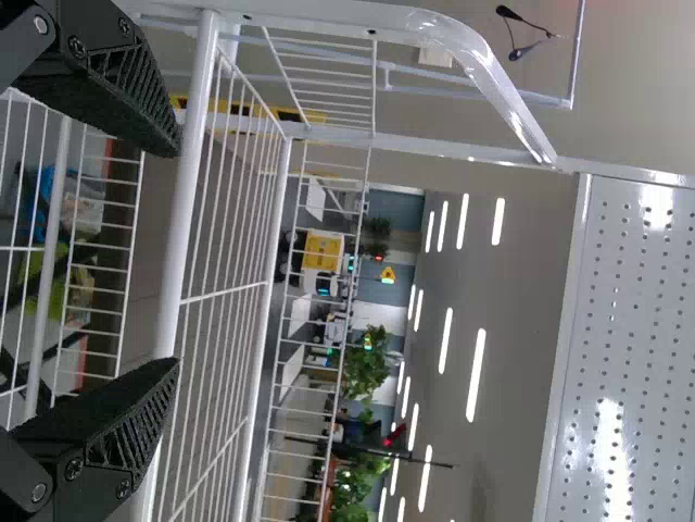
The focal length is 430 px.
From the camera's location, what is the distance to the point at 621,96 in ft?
4.72

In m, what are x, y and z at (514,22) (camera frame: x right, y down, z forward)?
(0.583, -0.817, 1.472)

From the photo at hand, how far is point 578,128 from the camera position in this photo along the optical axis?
4.755 ft

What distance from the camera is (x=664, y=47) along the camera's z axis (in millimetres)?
1434

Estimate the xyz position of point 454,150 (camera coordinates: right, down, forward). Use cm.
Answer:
(12.4, -12.2, 49.0)

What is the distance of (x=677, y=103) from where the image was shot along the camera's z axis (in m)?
1.43

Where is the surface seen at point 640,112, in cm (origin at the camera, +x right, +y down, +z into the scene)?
(99.6, -49.0, 143.4)

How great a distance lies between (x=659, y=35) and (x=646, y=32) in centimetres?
4.3

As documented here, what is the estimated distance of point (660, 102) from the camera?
1.43m

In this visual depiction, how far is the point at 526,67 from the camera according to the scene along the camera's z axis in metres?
1.47

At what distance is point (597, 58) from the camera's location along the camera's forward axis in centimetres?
145.0

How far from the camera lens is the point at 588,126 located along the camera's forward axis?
4.747 ft

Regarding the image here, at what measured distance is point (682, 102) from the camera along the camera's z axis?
1423 millimetres
